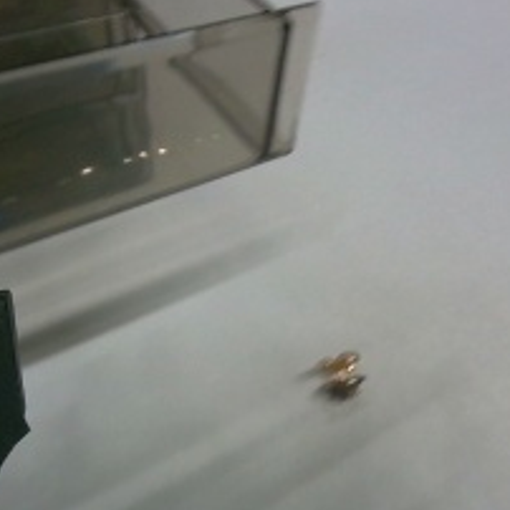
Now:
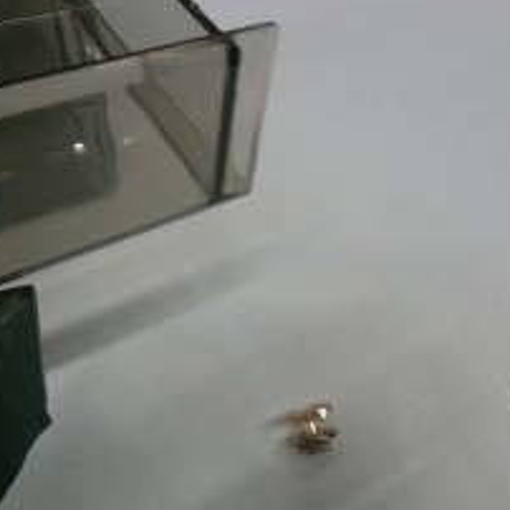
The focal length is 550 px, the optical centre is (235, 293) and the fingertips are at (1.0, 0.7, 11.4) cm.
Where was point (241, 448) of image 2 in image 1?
[277, 395]
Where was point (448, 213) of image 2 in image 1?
[456, 200]
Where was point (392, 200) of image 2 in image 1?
[405, 187]
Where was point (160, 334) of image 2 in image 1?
[197, 303]
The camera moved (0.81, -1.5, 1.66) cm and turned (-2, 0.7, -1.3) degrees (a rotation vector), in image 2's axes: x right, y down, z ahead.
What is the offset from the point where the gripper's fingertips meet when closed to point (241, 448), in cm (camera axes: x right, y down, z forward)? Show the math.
Same point in image 1: (277, 395)
Lens distortion: small
Corrected for the turn = (277, 395) rotated by (2, -0.7, 1.3) degrees = (268, 376)
Shift in y = 376 − 448 = -72 px
Pixels from centre = 376 − 293 = 83 px
Depth = (focal length × move down − pixels from centre × move ahead) / shift = (550 × (-1.5) − 83 × 1.66) / (-72) = (-825 − 137.78) / (-72) = -962.78 / (-72) = 13.4 cm
Right of the camera = (x − centre x) × depth / focal length = (241 − 235) × 13.4 / 550 = 0.1 cm
Down from the camera = (y − centre y) × depth / focal length = (448 − 293) × 13.4 / 550 = 3.8 cm
Offset = (right, down, depth) − fingertips = (0.1, 3.8, 13.4) − (1.0, 0.7, 11.4) = (-0.9, 3.1, 2.0) cm
Between the fingers? no
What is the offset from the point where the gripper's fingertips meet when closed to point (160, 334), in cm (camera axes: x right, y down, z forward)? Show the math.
Same point in image 1: (197, 303)
Lens distortion: small
Corrected for the turn = (197, 303) rotated by (2, -0.7, 1.3) degrees = (190, 283)
Shift in y = 283 − 334 = -51 px
Pixels from centre = 283 − 293 = -10 px
Depth = (focal length × move down − pixels from centre × move ahead) / shift = (550 × (-1.5) − (-10) × 1.66) / (-51) = (-825 − (-16.6)) / (-51) = -808.4 / (-51) = 15.9 cm
Right of the camera = (x − centre x) × depth / focal length = (160 − 235) × 15.9 / 550 = -2.2 cm
Down from the camera = (y − centre y) × depth / focal length = (334 − 293) × 15.9 / 550 = 1.2 cm
Offset = (right, down, depth) − fingertips = (-2.2, 1.2, 15.9) − (1.0, 0.7, 11.4) = (-3.2, 0.5, 4.5) cm
Between the fingers? no
